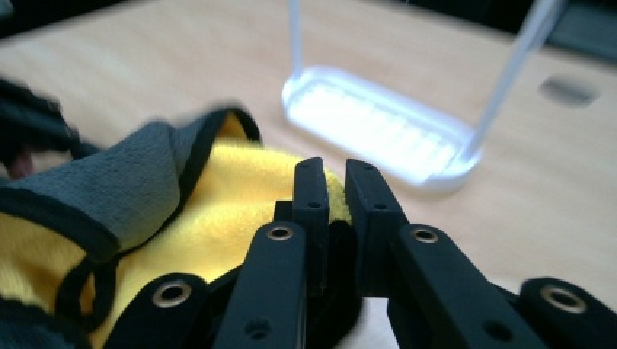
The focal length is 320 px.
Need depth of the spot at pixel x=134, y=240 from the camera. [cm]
13.3 cm
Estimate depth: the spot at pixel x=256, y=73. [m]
0.345 m
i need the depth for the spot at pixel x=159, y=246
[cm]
15.9 cm
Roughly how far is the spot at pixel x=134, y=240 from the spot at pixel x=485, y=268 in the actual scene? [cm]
19.6 cm
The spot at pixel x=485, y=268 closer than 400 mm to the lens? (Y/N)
Y
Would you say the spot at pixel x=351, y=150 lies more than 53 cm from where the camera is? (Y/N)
N
